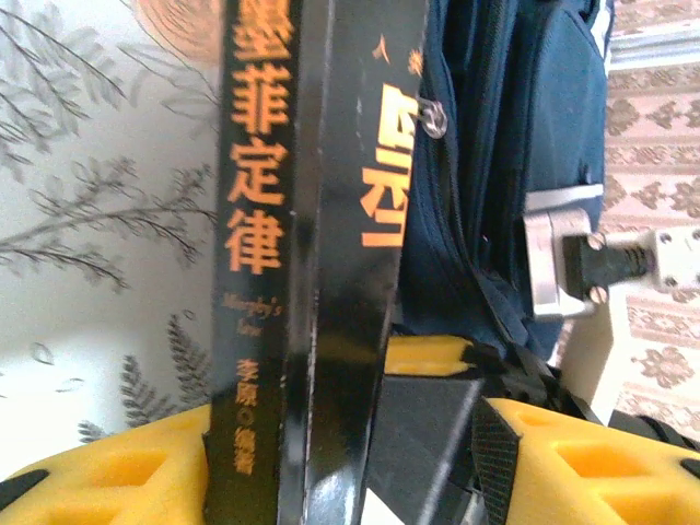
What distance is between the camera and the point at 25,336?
10.6cm

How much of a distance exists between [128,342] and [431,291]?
0.13 metres

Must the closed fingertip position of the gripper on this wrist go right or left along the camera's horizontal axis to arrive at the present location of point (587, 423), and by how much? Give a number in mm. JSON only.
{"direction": "right", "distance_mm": 40}

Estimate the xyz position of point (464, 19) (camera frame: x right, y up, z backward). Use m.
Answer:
(0.046, 0.102, -0.177)

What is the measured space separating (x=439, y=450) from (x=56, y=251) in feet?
0.43

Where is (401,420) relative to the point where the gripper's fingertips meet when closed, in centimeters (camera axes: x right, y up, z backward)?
(1.5, -2.0, -5.4)

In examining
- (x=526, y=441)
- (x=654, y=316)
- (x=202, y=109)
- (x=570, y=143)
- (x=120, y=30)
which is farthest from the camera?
(x=654, y=316)

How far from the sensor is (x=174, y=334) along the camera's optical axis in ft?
0.46

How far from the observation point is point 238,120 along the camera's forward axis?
50mm

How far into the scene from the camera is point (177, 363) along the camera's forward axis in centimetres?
14.3

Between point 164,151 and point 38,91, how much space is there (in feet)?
0.11

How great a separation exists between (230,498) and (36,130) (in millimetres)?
98

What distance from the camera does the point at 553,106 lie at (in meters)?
0.22

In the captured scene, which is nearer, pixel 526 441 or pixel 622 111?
pixel 526 441

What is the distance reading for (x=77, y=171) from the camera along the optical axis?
4.33 inches

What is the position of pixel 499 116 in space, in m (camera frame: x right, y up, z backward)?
(0.069, 0.070, -0.202)

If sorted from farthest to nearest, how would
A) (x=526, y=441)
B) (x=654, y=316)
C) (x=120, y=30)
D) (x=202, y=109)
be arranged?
(x=654, y=316)
(x=202, y=109)
(x=120, y=30)
(x=526, y=441)

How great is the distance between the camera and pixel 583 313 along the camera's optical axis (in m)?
0.15

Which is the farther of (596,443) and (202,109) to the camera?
(202,109)

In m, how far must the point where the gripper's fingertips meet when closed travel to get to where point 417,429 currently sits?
0.06

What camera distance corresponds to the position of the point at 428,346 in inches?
7.61

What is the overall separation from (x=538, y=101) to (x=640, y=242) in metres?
0.09

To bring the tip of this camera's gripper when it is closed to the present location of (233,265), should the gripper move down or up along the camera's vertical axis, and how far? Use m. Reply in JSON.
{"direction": "up", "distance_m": 0.034}

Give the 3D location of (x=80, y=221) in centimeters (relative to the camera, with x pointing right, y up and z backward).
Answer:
(-7.3, 1.1, -11.2)

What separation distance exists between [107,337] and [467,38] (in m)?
0.18

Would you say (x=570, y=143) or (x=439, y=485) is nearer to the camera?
(x=439, y=485)

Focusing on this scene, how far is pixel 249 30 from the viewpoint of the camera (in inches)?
1.88
